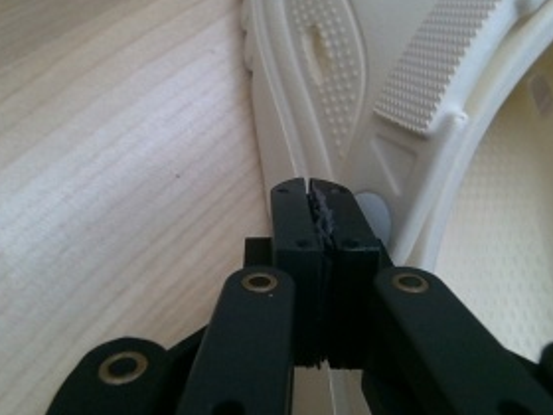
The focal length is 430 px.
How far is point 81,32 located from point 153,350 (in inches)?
4.80

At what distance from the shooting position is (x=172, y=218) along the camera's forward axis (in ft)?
0.449

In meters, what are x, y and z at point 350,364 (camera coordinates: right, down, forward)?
(0.015, 0.032, 0.087)

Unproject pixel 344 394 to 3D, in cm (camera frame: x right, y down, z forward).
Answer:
(1.6, 4.3, 9.9)

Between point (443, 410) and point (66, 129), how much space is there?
128mm

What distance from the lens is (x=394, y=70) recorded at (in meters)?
0.100

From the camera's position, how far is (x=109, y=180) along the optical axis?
0.438 feet

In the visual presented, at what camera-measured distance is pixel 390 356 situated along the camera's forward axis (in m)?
0.071

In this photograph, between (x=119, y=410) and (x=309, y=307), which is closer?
(x=119, y=410)

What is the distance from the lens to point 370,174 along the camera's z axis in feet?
0.332

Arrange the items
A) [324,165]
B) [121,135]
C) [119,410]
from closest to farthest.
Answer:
[119,410] < [324,165] < [121,135]

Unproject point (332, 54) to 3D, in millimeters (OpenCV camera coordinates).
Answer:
(15, -42, 118)

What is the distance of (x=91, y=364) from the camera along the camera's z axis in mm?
60

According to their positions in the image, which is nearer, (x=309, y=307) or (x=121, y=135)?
(x=309, y=307)

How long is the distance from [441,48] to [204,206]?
84mm

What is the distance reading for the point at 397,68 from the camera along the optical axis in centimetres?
9.9

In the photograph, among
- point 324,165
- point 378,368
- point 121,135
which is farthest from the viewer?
point 121,135

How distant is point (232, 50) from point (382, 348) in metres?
0.123

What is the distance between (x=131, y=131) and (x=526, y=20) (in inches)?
4.40

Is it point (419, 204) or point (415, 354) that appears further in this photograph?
point (419, 204)

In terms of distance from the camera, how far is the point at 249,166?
0.491 feet

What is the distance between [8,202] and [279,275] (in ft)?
0.302

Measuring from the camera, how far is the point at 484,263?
172 millimetres
